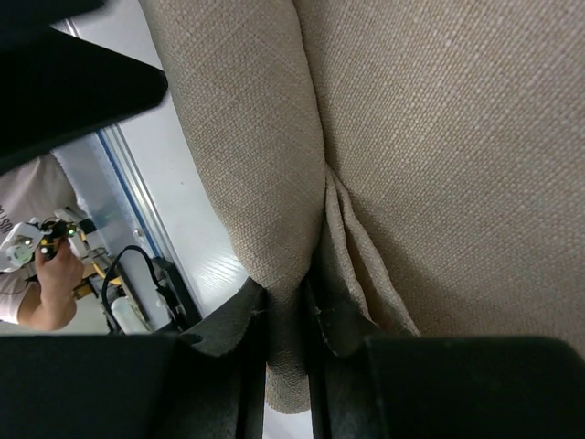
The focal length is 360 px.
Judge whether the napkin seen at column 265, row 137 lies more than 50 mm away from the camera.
Yep
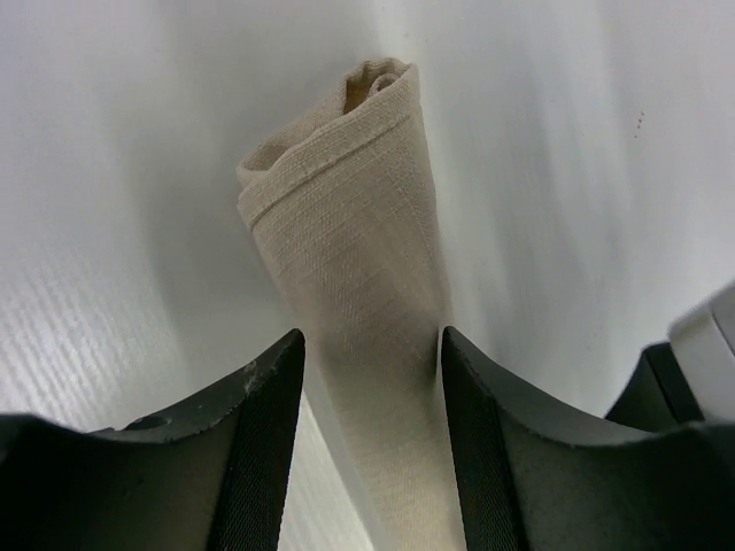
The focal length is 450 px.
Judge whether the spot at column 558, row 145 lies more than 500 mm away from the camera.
Nope
